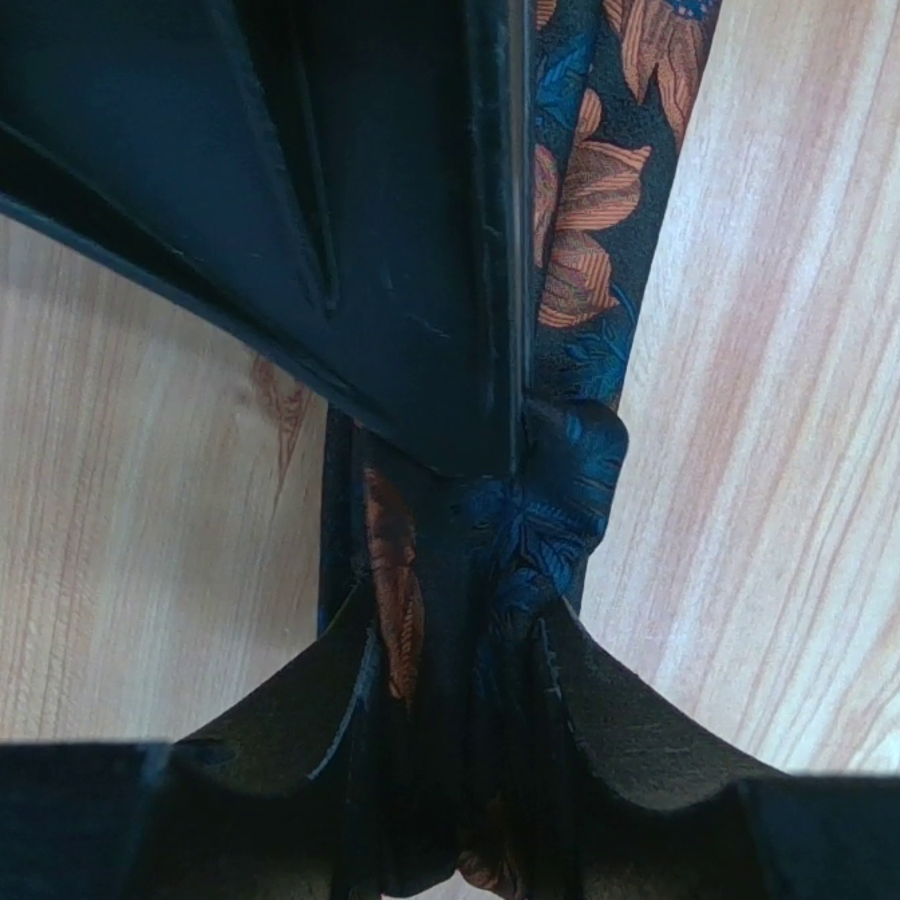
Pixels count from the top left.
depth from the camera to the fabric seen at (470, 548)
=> Roughly 119 mm
